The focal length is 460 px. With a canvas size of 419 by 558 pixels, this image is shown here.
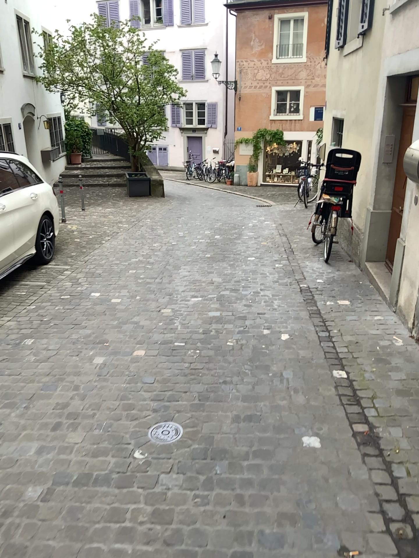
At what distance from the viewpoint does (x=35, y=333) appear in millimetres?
3867

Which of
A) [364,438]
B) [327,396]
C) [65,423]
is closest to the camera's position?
[364,438]

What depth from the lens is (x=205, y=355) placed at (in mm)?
3385

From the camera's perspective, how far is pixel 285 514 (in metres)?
1.91

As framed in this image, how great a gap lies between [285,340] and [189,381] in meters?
0.94

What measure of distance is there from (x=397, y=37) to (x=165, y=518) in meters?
4.44

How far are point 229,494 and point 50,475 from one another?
0.85m

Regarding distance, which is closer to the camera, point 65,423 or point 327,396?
point 65,423

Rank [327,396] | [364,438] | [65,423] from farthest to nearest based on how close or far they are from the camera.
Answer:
[327,396] → [65,423] → [364,438]

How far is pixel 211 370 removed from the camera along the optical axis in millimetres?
3162

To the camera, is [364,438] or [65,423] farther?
[65,423]

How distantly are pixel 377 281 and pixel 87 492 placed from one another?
3680 millimetres

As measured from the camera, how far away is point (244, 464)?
7.32 feet

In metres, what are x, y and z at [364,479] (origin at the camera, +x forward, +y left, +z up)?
(2.10, -0.71, -0.94)

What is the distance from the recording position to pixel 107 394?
9.48ft

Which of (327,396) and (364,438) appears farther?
(327,396)

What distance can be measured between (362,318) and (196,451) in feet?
7.21

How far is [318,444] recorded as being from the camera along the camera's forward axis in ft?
7.73

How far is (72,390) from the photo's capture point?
294 centimetres

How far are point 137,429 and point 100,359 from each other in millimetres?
944

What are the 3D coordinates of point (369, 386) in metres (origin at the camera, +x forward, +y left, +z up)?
(2.92, -1.01, -0.71)

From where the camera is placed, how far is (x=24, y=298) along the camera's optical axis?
4.70 m

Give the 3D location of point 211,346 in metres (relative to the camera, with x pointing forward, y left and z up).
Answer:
(3.52, -0.02, -0.56)
